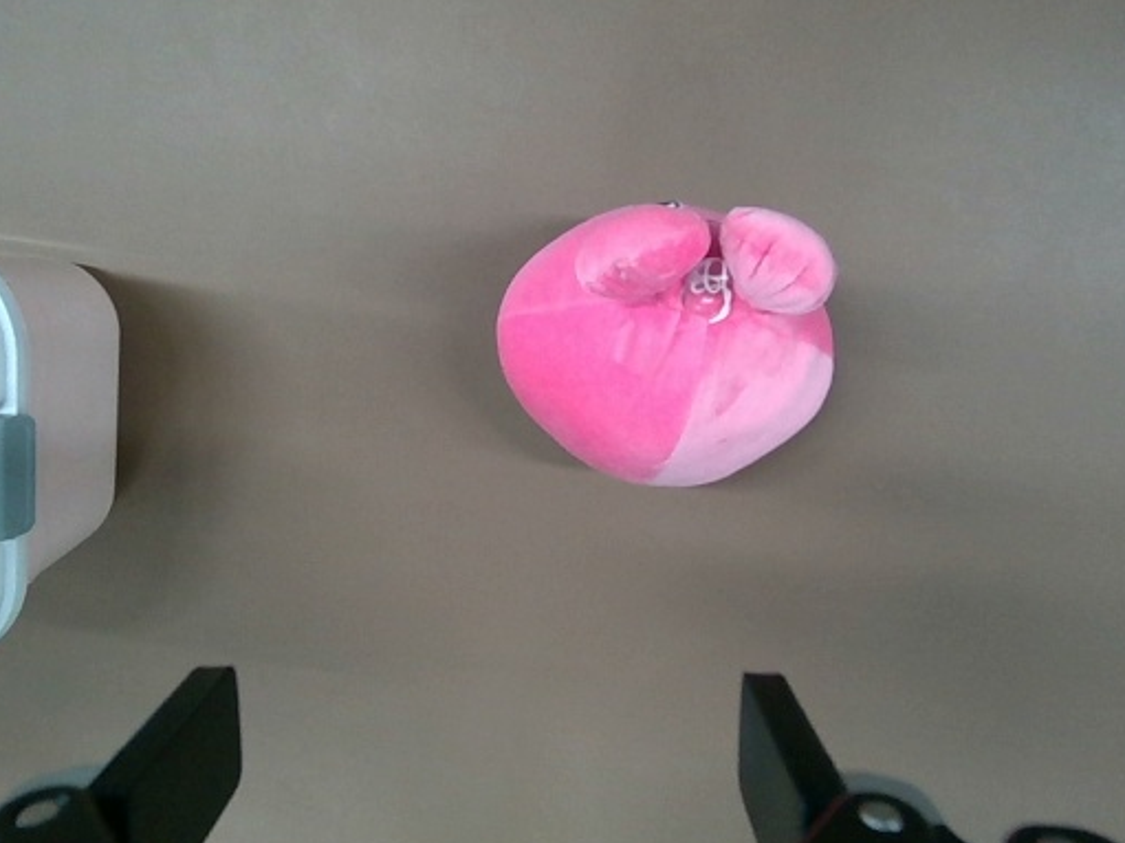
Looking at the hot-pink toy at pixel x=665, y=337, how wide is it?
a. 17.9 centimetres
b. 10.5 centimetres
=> a
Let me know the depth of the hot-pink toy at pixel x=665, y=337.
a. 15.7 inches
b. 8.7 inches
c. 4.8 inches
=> a
